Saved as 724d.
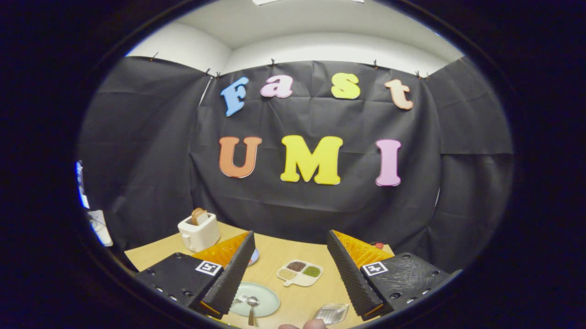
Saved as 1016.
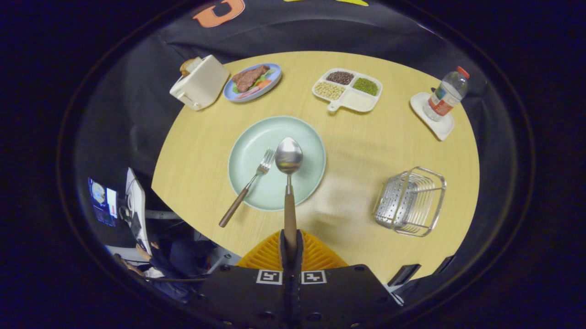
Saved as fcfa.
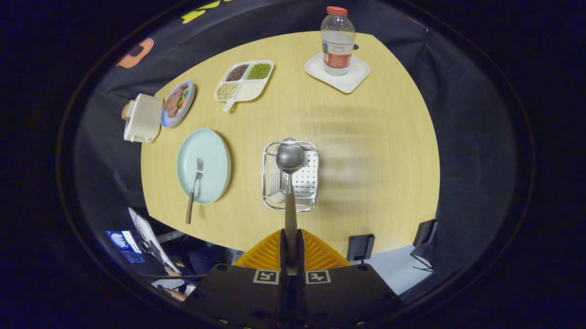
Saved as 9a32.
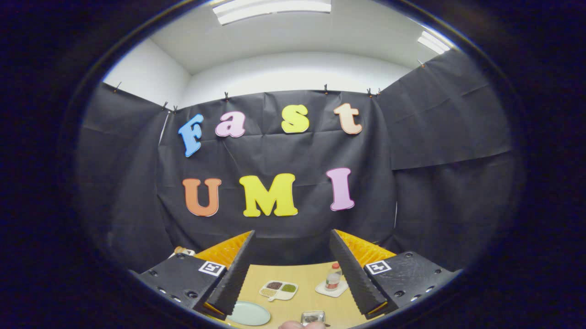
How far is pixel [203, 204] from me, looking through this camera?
About 31.6 in.
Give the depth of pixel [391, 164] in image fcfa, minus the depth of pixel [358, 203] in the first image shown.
-20.3 in.
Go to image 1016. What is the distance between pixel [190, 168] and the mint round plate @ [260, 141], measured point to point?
About 9.9 in.
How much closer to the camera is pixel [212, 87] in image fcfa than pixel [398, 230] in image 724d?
14.4 in.
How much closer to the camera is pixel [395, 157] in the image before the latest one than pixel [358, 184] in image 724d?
20.4 in.
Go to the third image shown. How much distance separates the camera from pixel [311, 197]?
About 10.9 in.
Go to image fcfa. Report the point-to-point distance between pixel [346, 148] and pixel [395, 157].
About 4.4 in.
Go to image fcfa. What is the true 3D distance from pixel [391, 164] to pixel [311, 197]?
About 7.1 in.
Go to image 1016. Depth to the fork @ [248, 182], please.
About 11.0 in.
